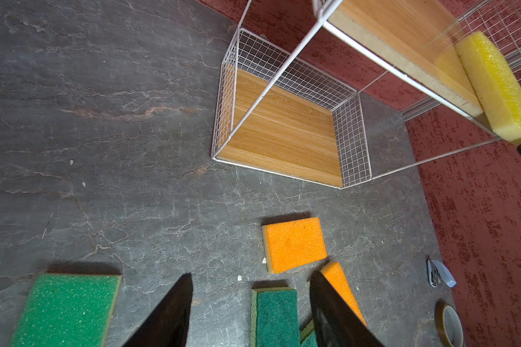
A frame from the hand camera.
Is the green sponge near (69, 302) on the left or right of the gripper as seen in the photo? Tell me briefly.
Left, as far as I can tell.

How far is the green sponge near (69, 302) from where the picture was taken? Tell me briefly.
The depth is 7.5 in.

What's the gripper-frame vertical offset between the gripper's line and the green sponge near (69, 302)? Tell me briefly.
Should be 4.1 in down.

